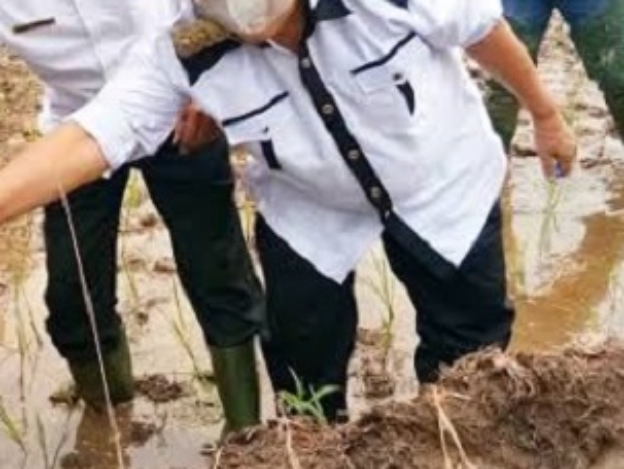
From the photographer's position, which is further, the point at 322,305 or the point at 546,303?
the point at 546,303

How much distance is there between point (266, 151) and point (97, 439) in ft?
3.77

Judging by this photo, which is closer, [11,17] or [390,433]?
[390,433]

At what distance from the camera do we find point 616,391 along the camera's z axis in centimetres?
235

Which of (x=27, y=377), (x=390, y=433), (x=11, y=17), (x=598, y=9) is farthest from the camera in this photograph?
(x=598, y=9)

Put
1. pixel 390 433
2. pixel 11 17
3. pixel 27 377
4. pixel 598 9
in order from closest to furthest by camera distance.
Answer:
pixel 390 433 → pixel 11 17 → pixel 27 377 → pixel 598 9

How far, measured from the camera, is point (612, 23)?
4630 mm

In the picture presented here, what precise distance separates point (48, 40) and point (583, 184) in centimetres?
278

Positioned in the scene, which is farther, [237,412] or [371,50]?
[237,412]

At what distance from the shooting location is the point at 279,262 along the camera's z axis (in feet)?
8.74

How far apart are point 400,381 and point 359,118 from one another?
133 centimetres

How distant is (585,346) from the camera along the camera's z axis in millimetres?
2463

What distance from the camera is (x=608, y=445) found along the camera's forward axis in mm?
2227

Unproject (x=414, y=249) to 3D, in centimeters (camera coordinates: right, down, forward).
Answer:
(20, 3, 251)

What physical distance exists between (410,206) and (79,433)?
4.09 ft

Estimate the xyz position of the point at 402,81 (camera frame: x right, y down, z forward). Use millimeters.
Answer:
(165, -281, 2352)

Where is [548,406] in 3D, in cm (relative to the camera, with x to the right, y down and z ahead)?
(40, 29, 229)

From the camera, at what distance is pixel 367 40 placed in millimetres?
2290

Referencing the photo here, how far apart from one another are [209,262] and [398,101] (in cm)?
76

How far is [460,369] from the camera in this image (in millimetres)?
2347

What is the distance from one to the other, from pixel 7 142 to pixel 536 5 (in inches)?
85.5

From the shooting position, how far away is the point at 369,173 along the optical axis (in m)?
2.42

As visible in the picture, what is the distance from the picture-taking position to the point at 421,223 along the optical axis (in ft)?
8.14
